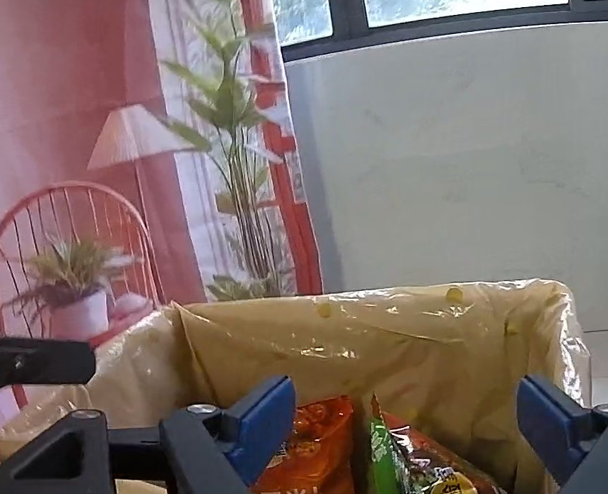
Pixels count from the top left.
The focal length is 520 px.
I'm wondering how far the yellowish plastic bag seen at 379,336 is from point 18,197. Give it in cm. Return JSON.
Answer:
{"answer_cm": 93.4}
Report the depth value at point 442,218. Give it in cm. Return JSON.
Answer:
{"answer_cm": 161.4}
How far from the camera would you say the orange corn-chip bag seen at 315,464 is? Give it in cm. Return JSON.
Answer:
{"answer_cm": 33.6}
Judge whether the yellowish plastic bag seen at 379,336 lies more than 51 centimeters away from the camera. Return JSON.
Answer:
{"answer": false}
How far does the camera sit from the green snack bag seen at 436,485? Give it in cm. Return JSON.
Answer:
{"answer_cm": 23.3}
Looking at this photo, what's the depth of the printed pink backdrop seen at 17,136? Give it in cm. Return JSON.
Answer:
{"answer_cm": 97.7}
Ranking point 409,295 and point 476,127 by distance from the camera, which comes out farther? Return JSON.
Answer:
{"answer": "point 476,127"}
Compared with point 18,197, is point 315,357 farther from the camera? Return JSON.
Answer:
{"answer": false}
